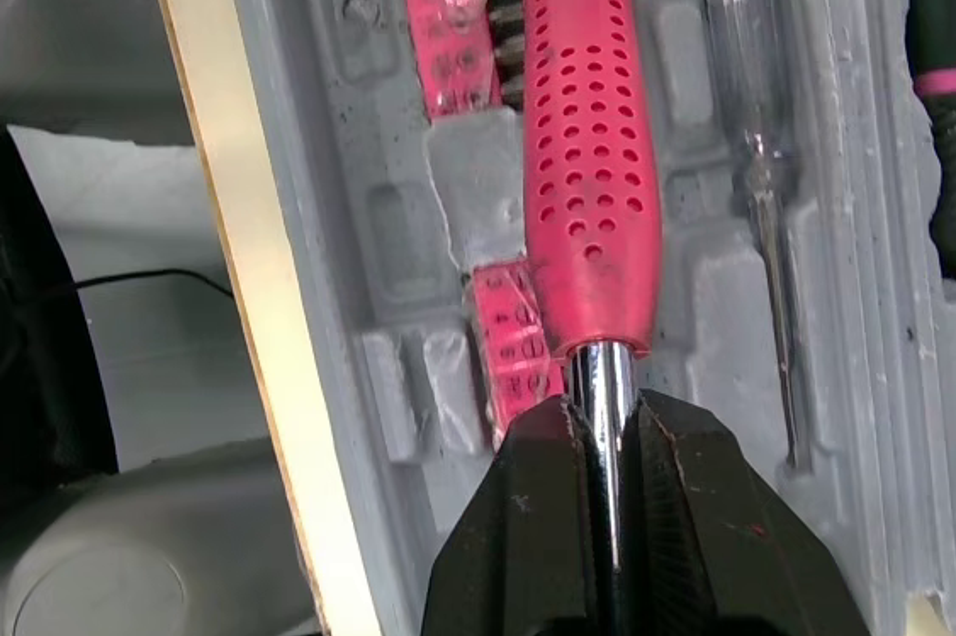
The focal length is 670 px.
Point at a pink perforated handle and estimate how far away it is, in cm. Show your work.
Position in the image: (590, 172)
Edge pixels: (526, 153), (653, 151)
Span in the image = √((653 - 526)² + (153 - 151)²) = 127 px
Physical span ≈ 2.1 cm
Distance from the camera = focal length × physical span / span in the image = 670 × 2.1 / 127 = 11.1 cm
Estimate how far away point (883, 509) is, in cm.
14.7
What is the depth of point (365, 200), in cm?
15.1
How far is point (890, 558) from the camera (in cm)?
14.8
